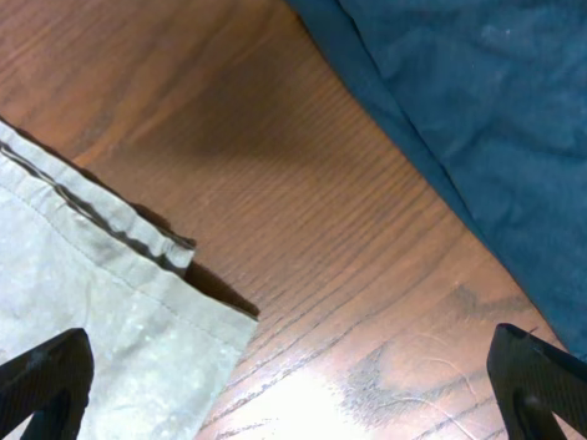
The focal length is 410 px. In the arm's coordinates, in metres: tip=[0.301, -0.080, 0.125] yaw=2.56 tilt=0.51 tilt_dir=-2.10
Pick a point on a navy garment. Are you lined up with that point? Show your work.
Navy garment: pixel (521, 85)
Going straight down, the gripper lands at: (294, 294)
Error right in the image: about 0.129 m
Error up in the image: about 0.119 m
Image right, in the arm's axes = (cos(yaw), sin(yaw)) = (cos(2.56), sin(2.56)) = (-0.836, 0.549)
Image up, in the arm's axes = (-sin(yaw), cos(yaw)) = (-0.549, -0.836)
Move = error right * image right + error up * image up = 0.129 * (-0.836, 0.549) + 0.119 * (-0.549, -0.836) = (-0.173, -0.029) m
Goal = tip + move = (0.301, -0.080) + (-0.173, -0.029) = (0.128, -0.109) m
Length of the move = sqrt((-0.173)^2 + (-0.029)^2) = 0.175 m
Lined up (within 0.02 m)? 0.175 >= 0.02, so no
